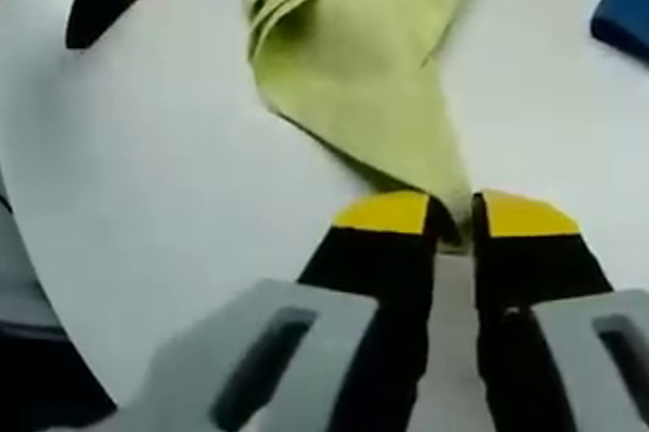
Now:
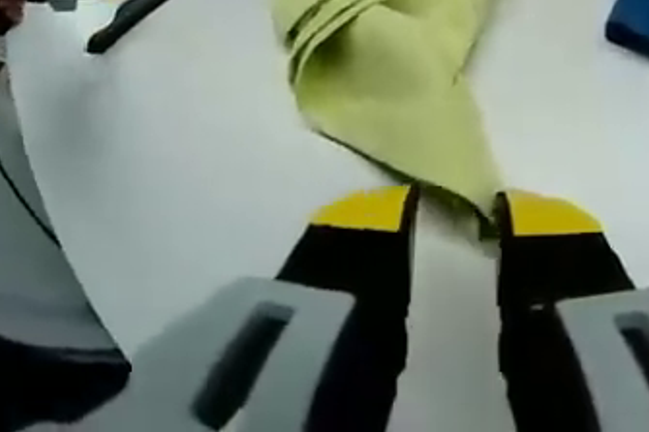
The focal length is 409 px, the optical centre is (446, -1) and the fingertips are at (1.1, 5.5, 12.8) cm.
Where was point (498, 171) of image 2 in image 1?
[463, 161]
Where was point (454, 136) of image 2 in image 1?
[418, 122]
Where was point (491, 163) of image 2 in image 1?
[456, 153]
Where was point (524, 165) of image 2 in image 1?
[492, 154]
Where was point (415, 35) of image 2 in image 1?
[385, 14]
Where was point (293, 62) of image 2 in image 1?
[254, 34]
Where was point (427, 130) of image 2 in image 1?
[389, 115]
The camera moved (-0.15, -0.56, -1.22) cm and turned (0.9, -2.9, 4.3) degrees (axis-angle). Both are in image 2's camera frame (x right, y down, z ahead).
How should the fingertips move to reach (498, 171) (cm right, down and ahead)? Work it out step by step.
Match in image 1: (463, 161)
Lens distortion: small
Corrected for the turn = (463, 161) rotated by (-0.9, 2.9, -4.3) degrees = (496, 167)
Parallax in y = 167 - 171 = -4 px, too small to triangulate
Estimated depth ≈ 13.9 cm
Right of the camera ≈ 1.9 cm
Down from the camera ≈ 6.3 cm
From the fingertips = (right, down, depth) - fingertips = (1.9, 6.3, 13.9) - (1.1, 5.5, 12.8) = (0.8, 0.8, 1.1) cm
Between the fingers? maybe
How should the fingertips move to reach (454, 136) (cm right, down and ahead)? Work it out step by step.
Match in image 1: (418, 122)
Lens distortion: small
Corrected for the turn = (418, 122) rotated by (-0.9, 2.9, -4.3) degrees = (448, 130)
Parallax in x = 448 - 454 = -6 px, too small to triangulate
Estimated depth ≈ 14.4 cm
Right of the camera ≈ 0.3 cm
Down from the camera ≈ 5.0 cm
From the fingertips = (right, down, depth) - fingertips = (0.3, 5.0, 14.4) - (1.1, 5.5, 12.8) = (-0.8, -0.5, 1.6) cm
Between the fingers? no
